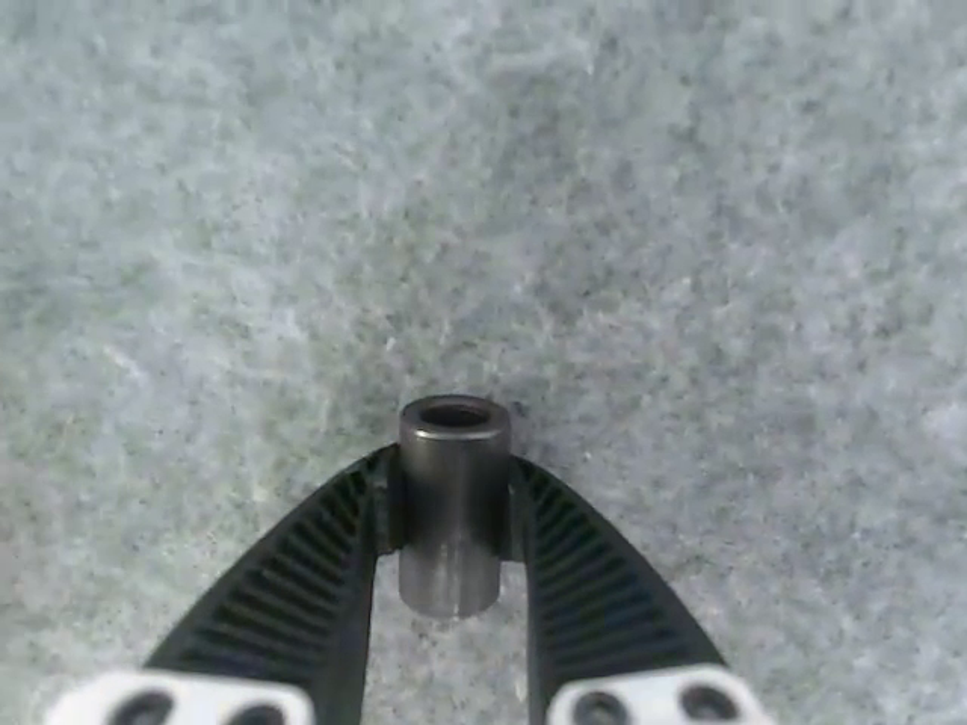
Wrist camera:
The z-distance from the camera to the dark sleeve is one hundred ten millimetres.
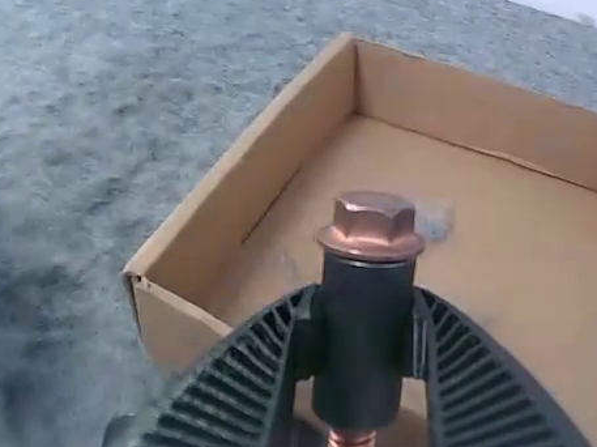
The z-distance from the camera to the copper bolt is one hundred twelve millimetres.
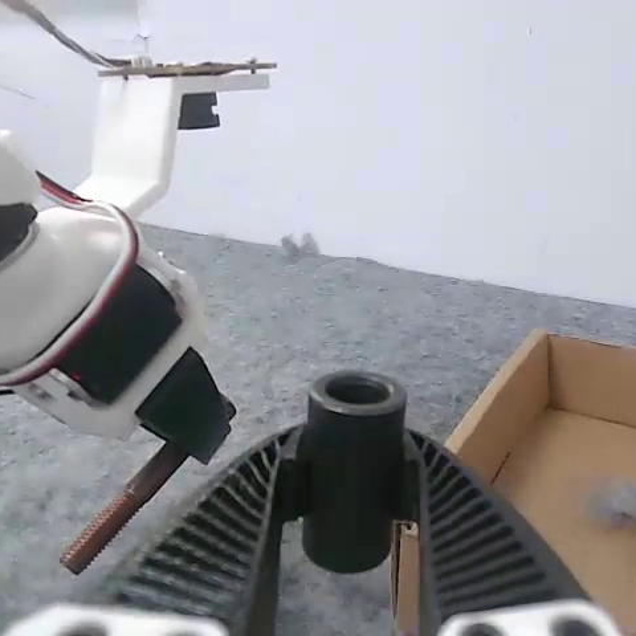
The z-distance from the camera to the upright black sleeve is one hundred eight millimetres.
